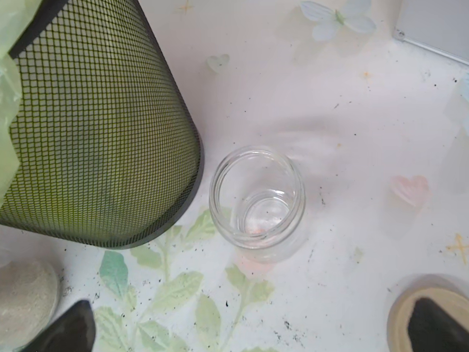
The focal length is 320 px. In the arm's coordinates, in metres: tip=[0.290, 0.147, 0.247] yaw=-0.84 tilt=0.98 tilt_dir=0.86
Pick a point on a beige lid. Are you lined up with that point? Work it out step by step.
Beige lid: pixel (397, 338)
Where the gripper would land if lowered straight down: (300, 318)
Gap right in the picture ≈ 0.082 m
Gap up in the picture ≈ -0.013 m
Picture right, in the arm's axes = (cos(yaw), sin(yaw)) = (cos(-0.84), sin(-0.84)) = (0.667, -0.745)
Picture up, in the arm's axes = (-sin(yaw), cos(yaw)) = (0.745, 0.667)
Move = gap right × picture right + gap up × picture up = 0.082 × (0.667, -0.745) + (-0.013) × (0.745, 0.667) = (0.045, -0.070) m
Target = tip + move = (0.290, 0.147) + (0.045, -0.070) = (0.335, 0.077) m
Distance to move = √(0.045² + (-0.070)²) = 0.083 m
Lined up (within 0.02 m)? 0.083 ≥ 0.02, so no
